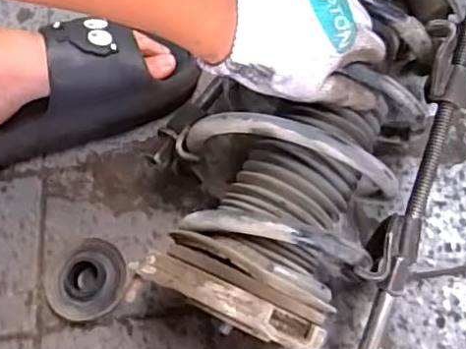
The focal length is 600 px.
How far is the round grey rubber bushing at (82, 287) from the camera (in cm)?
55.1
